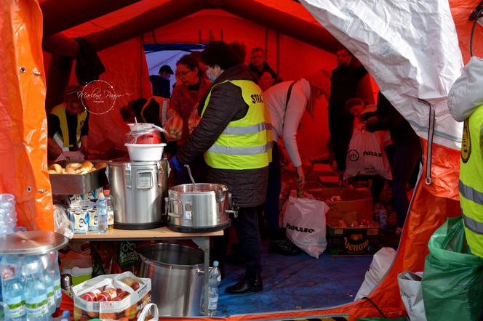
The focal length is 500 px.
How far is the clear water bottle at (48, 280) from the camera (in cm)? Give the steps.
Endpoints: (45, 254), (54, 312)
Actual span ≈ 29.1 cm
Apparent span = sqrt((54 - 45)^2 + (312 - 254)^2) = 59 px
Depth = focal length * actual span / apparent span = 500 * 29.1 / 59 = 246.6 cm
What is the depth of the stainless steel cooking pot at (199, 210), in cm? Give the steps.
Endpoints: (166, 211), (234, 211)
Actual span ≈ 40.3 cm
Apparent span = 234 - 166 = 68 px
Depth = focal length * actual span / apparent span = 500 * 40.3 / 68 = 296.3 cm
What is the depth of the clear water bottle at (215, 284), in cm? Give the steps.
Endpoints: (215, 260), (214, 315)
Actual span ≈ 36.4 cm
Apparent span = sqrt((215 - 214)^2 + (315 - 260)^2) = 55 px
Depth = focal length * actual span / apparent span = 500 * 36.4 / 55 = 330.9 cm
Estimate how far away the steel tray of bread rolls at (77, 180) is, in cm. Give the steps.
Endpoints: (49, 178), (106, 177)
Actual span ≈ 33.4 cm
Apparent span = sqrt((106 - 49)^2 + (178 - 177)^2) = 57 px
Depth = focal length * actual span / apparent span = 500 * 33.4 / 57 = 293.0 cm
